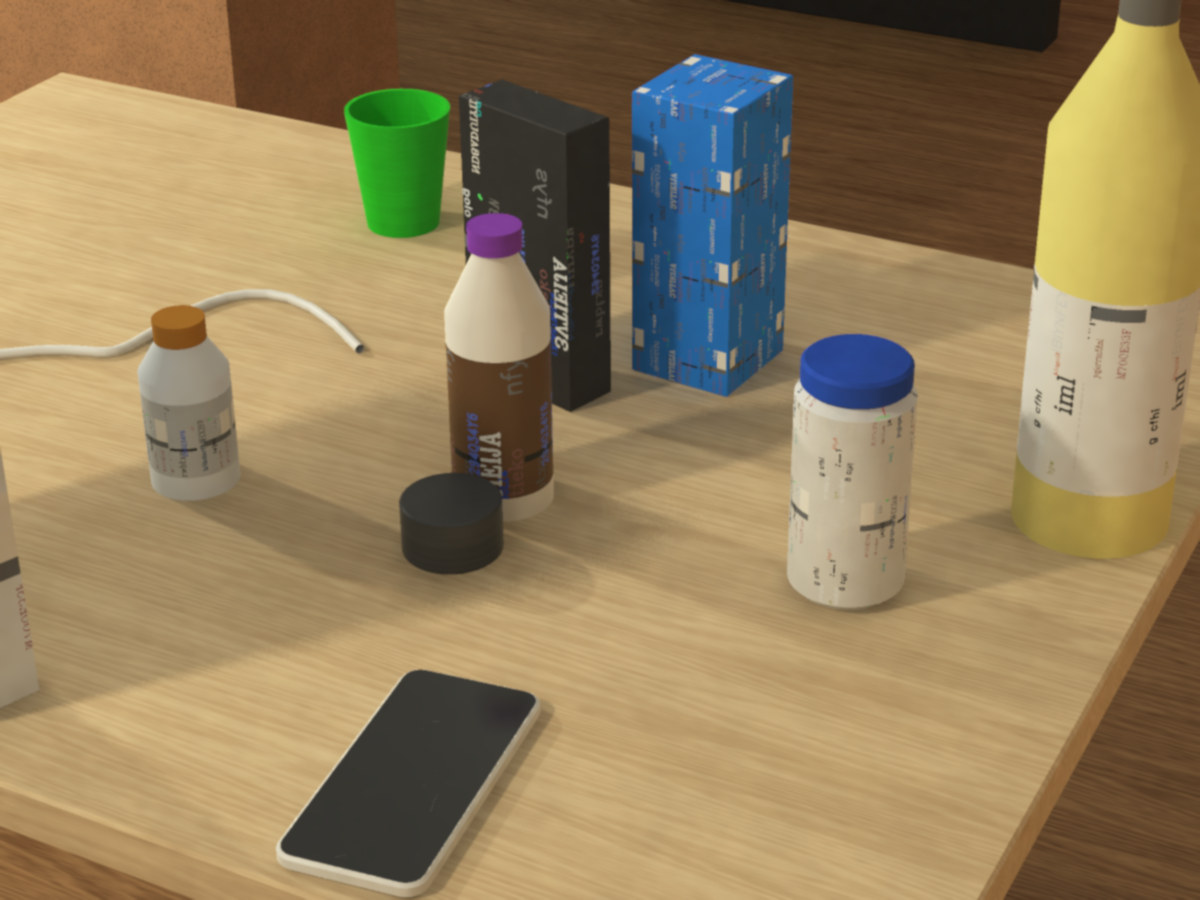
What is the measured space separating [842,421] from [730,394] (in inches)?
10.77

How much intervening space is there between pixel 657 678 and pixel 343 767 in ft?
0.565

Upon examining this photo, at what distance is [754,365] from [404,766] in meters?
0.447

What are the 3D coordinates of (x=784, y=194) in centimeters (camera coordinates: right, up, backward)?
(11.4, 15.8, -140.8)

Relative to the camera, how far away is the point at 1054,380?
1217 millimetres

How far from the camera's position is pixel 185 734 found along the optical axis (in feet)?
3.687

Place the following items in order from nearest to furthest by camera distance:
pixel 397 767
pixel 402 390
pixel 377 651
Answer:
1. pixel 397 767
2. pixel 377 651
3. pixel 402 390

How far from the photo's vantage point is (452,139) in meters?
3.701

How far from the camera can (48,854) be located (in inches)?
85.75

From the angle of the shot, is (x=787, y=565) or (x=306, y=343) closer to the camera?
(x=787, y=565)

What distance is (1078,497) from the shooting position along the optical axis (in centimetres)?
123.9

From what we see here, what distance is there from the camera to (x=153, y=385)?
4.204 feet

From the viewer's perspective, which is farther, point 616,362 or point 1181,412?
point 616,362

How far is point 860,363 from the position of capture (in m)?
1.160

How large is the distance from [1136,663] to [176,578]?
4.737ft

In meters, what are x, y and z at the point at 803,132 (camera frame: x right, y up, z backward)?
(0.331, 0.517, -3.715)

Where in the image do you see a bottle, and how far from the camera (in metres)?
(1113, 297), 1.176 metres

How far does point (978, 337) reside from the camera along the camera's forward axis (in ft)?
4.866
